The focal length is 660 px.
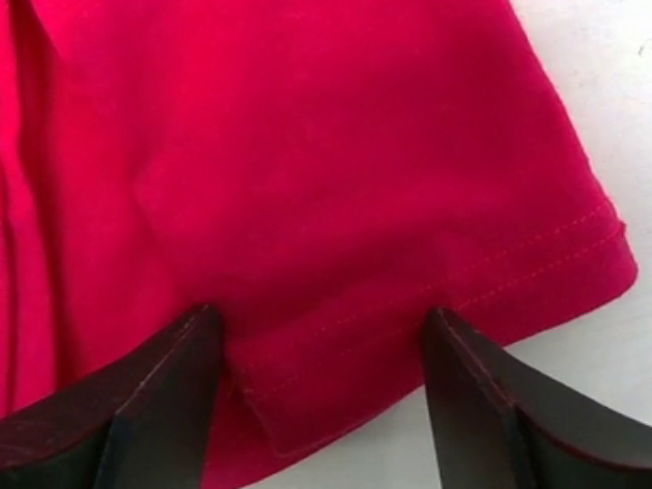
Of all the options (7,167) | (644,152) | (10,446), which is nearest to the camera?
(10,446)

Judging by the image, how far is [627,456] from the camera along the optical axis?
0.066 metres

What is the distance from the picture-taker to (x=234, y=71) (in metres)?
0.131

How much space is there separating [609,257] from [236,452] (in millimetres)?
92

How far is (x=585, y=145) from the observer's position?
0.488ft

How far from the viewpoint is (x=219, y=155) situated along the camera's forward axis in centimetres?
13.3

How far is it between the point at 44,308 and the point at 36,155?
31 millimetres

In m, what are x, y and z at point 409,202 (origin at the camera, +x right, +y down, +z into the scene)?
(0.017, -0.009, 0.139)

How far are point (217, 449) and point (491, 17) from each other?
109mm

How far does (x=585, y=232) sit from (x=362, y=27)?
0.064 metres

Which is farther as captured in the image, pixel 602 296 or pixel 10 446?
pixel 602 296

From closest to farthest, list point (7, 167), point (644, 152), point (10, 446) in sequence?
point (10, 446) < point (7, 167) < point (644, 152)

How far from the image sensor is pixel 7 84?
0.123 m

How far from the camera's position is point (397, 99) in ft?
0.445

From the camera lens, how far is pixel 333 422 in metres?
0.145

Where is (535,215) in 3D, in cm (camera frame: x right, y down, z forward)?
(4.5, -0.6, 14.1)

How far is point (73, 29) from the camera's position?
12.1 centimetres

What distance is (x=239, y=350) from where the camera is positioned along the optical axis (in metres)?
0.140

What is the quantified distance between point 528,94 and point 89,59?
0.288 ft

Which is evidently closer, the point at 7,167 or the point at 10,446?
the point at 10,446

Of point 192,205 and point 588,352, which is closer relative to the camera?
point 192,205

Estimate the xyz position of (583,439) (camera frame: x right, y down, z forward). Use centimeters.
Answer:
(2.9, 2.2, 7.4)

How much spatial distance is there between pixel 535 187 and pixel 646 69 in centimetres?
3.8
